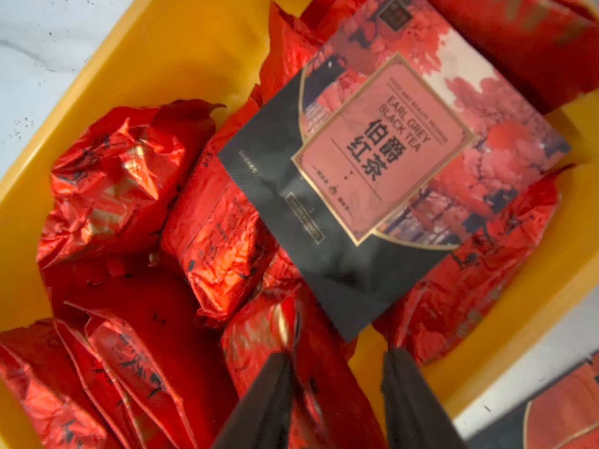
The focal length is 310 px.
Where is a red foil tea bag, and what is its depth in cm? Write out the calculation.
Pixel: (30, 357)
Edges: (33, 425), (84, 394)
Size in pixels = √((84 − 33)² + (425 − 394)²) = 60 px
Actual size ≈ 2.2 cm
Depth = focal length × actual size ÷ size in pixels = 310 × 2.2 ÷ 60 = 11.4 cm
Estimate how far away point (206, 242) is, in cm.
13.0
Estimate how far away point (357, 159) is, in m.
0.105
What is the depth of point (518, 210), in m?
0.099
